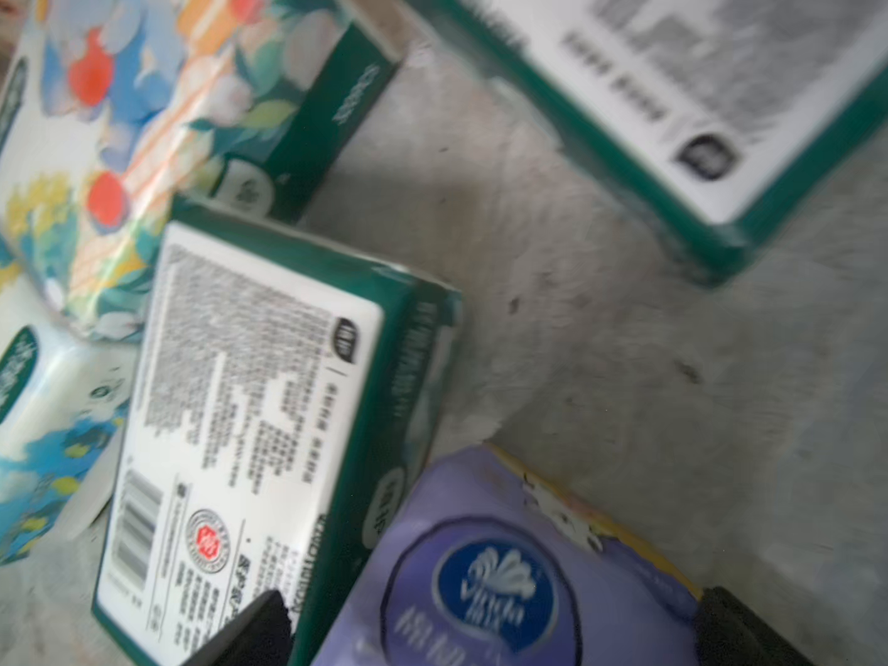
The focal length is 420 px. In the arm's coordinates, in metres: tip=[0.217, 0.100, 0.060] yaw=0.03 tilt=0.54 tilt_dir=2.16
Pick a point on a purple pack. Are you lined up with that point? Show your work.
Purple pack: at (489, 621)
Spot straight below the gripper: (485, 614)
Offset right in the image ≈ 0.001 m
Offset up in the image ≈ 0.000 m
Image right, in the arm's axes = (cos(yaw), sin(yaw)) = (cos(0.03), sin(0.03)) = (1.000, 0.030)
Image up, in the arm's axes = (-sin(yaw), cos(yaw)) = (-0.030, 1.000)
Move = offset right × image right + offset up × image up = 0.001 × (1.000, 0.030) + 0.000 × (-0.030, 1.000) = (0.001, 0.000) m
Target = tip + move = (0.217, 0.100) + (0.001, 0.000) = (0.218, 0.100) m
Distance to move = √(0.001² + 0.000²) = 0.001 m
Lined up (within 0.02 m)? 0.001 < 0.02, so yes
